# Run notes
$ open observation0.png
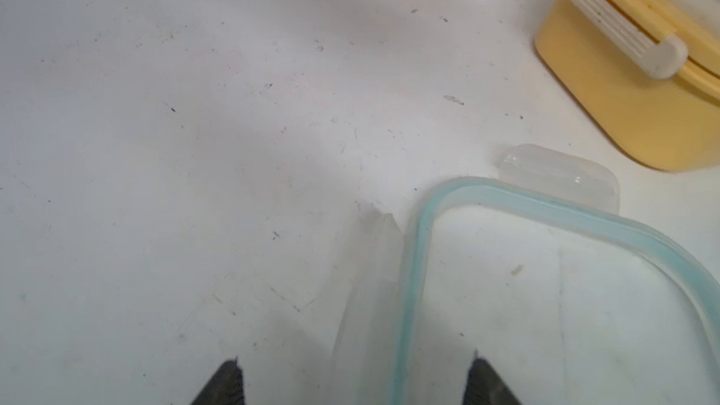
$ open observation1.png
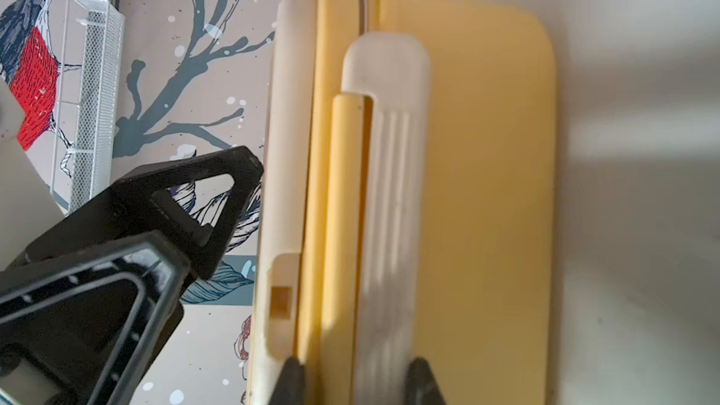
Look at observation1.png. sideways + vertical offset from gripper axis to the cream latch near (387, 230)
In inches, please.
right by 0.3 inches, up by 1.5 inches
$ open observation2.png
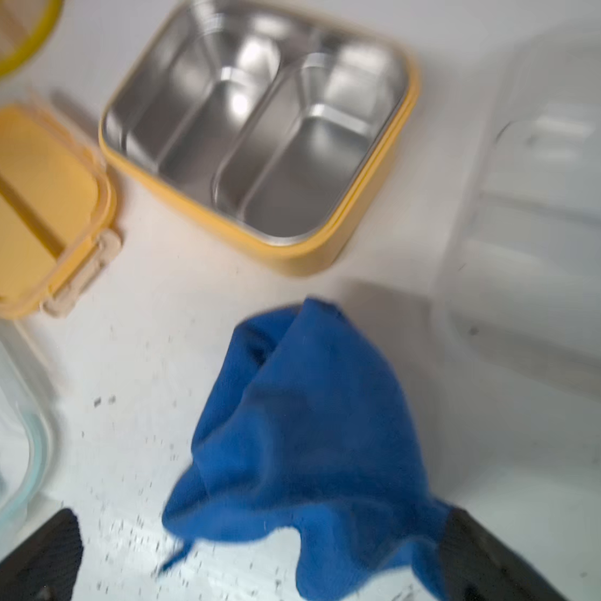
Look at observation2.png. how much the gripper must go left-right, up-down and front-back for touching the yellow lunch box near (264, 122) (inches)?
right by 0.1 inches, up by 3.5 inches, forward by 10.0 inches
